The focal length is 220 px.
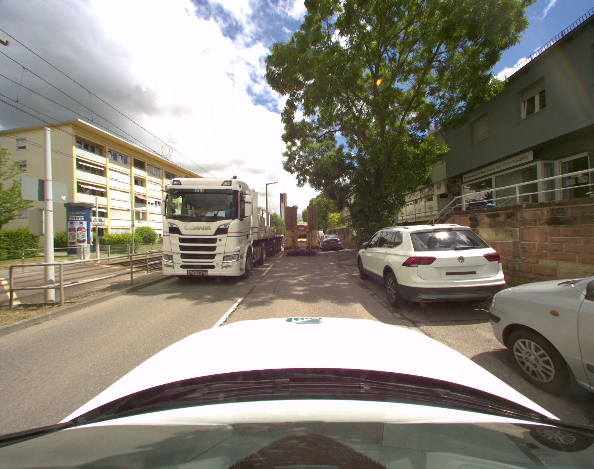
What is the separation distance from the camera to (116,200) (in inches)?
1203

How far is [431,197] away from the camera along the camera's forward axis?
17635 mm

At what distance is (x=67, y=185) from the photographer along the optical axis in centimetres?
554

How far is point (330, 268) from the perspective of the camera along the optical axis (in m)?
9.97

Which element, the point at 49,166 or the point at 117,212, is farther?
the point at 117,212

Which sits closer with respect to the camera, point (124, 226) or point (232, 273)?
point (232, 273)

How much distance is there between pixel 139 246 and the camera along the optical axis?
2177 cm

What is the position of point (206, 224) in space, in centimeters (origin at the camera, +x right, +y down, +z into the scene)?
(-295, -26, 691)

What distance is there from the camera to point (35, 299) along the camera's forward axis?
5.40 metres

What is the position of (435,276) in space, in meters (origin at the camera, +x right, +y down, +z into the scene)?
(2.33, 0.74, 3.86)

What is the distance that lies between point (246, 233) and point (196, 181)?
2.32 meters

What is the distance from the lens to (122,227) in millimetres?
31066

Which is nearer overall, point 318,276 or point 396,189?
point 318,276

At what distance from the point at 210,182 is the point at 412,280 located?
638 centimetres

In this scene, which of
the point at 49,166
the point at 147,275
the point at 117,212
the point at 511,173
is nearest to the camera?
the point at 49,166

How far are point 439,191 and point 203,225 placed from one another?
14949 mm

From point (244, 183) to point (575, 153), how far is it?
12355mm

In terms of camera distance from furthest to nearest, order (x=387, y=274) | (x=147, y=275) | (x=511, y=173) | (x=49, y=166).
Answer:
(x=511, y=173), (x=147, y=275), (x=49, y=166), (x=387, y=274)

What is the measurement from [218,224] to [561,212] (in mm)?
7752

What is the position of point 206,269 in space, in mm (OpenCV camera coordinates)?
(-2965, 1142, 6990)

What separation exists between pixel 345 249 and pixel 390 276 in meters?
15.2

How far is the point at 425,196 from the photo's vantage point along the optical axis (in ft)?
54.9

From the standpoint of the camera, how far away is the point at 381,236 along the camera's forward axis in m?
5.80
